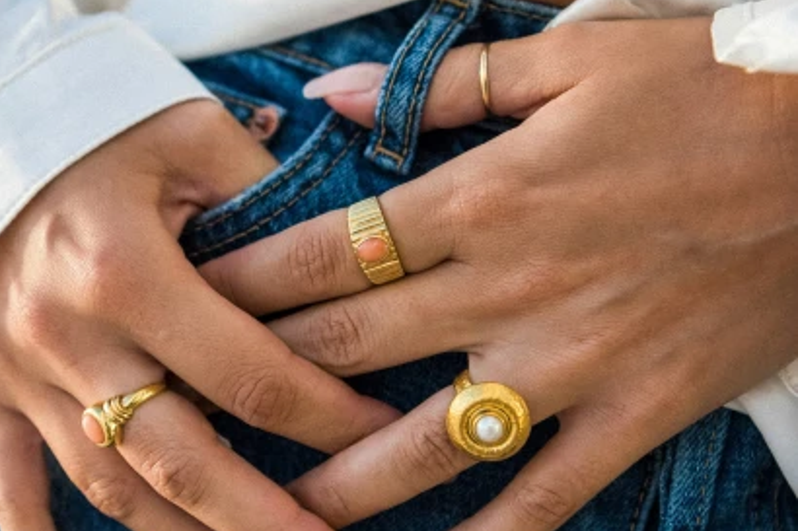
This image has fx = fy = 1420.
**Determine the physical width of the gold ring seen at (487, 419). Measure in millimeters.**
20

